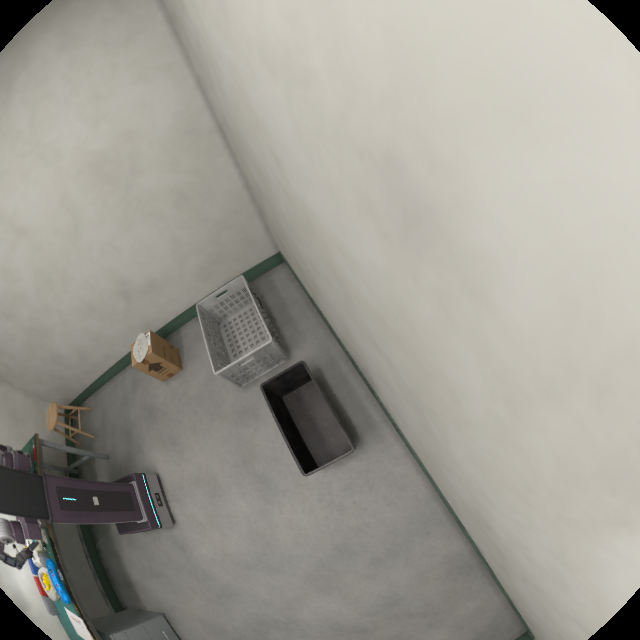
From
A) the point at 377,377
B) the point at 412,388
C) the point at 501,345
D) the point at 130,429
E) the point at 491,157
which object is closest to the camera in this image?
the point at 491,157

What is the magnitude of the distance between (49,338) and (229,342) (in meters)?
1.58

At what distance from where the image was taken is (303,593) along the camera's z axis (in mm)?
794

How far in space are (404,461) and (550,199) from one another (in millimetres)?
1334

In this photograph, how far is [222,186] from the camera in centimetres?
125.5

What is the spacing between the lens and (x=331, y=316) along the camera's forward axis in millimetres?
1198

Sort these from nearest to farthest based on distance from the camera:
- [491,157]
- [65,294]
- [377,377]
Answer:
[491,157] < [377,377] < [65,294]

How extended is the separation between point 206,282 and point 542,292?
1.89m

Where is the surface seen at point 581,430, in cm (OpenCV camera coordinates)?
(21.1, 8.9, 10.8)

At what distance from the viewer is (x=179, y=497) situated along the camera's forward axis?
46.97 inches

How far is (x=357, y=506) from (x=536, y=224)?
1.38 m

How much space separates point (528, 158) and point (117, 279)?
1885mm

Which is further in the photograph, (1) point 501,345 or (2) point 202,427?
(2) point 202,427

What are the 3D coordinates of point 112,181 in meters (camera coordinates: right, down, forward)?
(-1.092, -0.729, 0.858)

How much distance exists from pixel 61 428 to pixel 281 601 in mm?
2670

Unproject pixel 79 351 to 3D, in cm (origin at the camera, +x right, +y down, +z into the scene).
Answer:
(-200.6, 26.3, 140.2)

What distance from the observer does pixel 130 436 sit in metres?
1.47

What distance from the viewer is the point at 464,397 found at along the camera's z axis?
0.31 meters

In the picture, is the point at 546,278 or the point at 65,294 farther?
the point at 65,294

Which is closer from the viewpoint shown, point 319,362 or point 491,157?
point 491,157

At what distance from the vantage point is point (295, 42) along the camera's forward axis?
0.15m

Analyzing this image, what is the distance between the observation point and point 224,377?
4.309 ft

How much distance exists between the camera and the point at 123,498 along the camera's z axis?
87.9 centimetres
